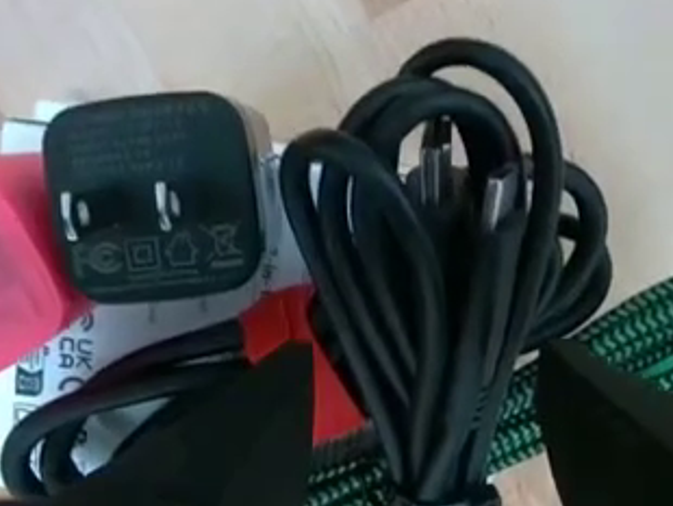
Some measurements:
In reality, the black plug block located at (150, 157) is 3.2 cm wide.
